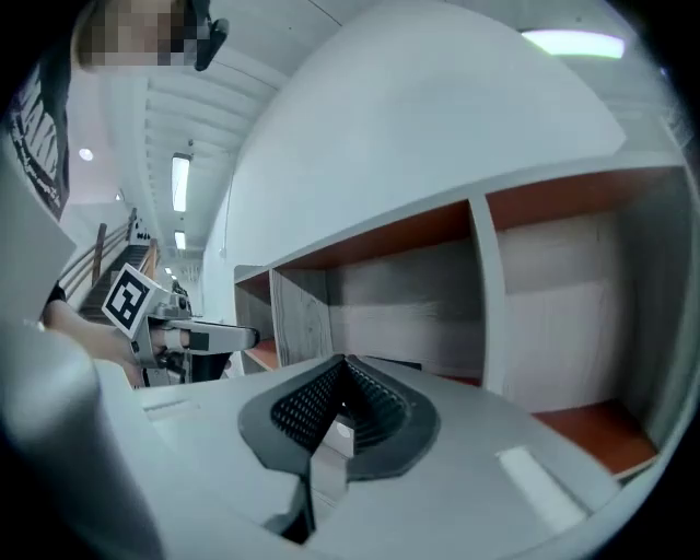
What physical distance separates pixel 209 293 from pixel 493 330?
3103 millimetres

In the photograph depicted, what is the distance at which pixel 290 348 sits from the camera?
287 mm

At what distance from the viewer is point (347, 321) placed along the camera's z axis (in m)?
0.339

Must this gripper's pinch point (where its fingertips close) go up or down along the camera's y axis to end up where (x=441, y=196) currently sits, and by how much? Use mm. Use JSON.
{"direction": "up", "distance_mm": 112}

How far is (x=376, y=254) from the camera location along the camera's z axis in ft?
0.867

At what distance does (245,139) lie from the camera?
121.5 cm

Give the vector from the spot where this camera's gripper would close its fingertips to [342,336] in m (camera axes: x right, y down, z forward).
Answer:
(-0.005, 0.079, 0.240)

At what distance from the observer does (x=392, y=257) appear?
0.901 feet

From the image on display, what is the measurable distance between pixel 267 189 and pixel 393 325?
0.725 m

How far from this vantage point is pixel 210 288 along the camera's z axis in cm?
203.9

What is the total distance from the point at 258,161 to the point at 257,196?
28.2 centimetres

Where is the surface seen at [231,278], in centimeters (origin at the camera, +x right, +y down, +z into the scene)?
(-83.9, 1.8, 104.1)

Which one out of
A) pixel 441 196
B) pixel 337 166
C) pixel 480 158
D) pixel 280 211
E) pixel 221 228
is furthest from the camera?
pixel 221 228

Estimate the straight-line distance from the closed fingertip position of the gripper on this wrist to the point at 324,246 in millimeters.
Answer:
124

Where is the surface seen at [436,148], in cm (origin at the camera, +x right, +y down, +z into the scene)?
(14.3, -20.6, 20.8)

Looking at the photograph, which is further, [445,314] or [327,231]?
[327,231]

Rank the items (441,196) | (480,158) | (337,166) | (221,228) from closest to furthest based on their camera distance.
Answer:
1. (441,196)
2. (480,158)
3. (337,166)
4. (221,228)

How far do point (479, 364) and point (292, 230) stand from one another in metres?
0.528

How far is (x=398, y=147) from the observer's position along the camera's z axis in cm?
25.0

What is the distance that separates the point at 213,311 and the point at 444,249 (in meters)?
2.582

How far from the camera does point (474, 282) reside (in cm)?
19.3

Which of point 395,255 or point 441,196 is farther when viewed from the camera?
point 395,255

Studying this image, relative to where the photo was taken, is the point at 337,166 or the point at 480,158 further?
the point at 337,166

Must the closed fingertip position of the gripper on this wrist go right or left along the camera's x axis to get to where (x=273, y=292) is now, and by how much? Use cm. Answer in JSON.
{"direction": "left", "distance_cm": 12.7}

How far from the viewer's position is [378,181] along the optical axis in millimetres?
281

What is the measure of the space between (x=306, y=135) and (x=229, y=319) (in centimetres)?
133.5

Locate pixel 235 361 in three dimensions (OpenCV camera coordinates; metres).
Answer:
(-0.872, 0.663, 1.049)
